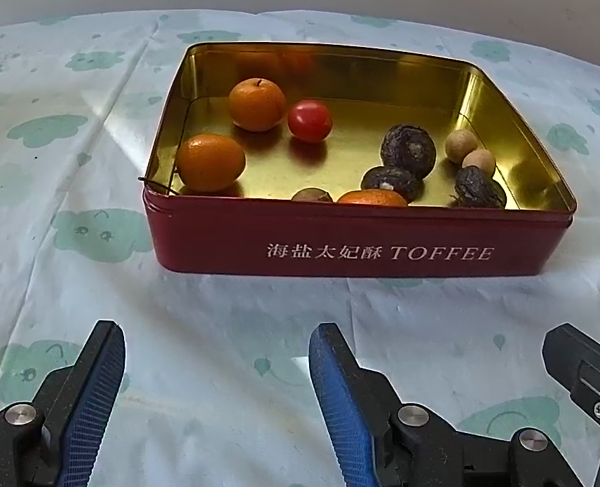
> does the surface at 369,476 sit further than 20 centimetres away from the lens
nope
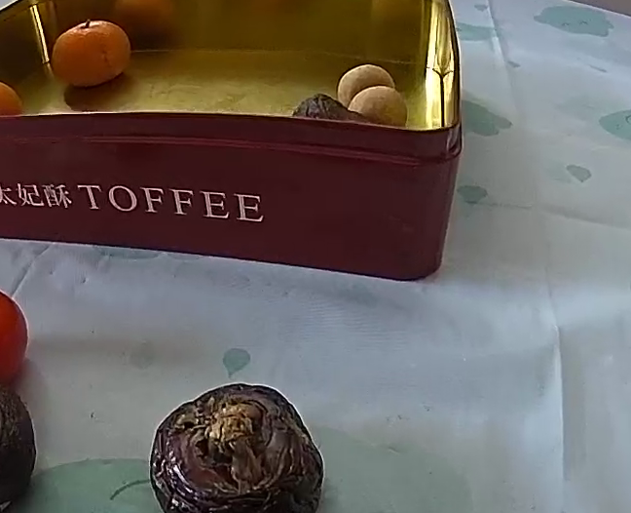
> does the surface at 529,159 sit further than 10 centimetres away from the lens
yep
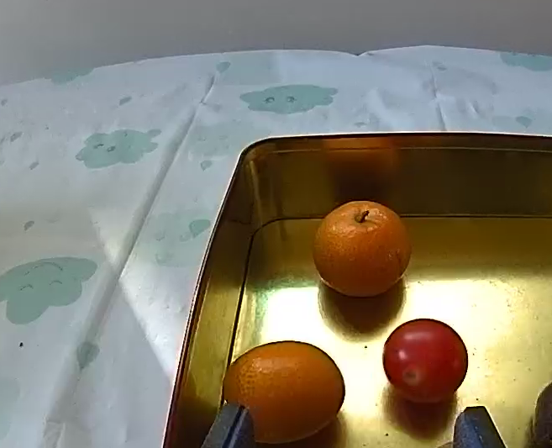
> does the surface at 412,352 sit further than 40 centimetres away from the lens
nope
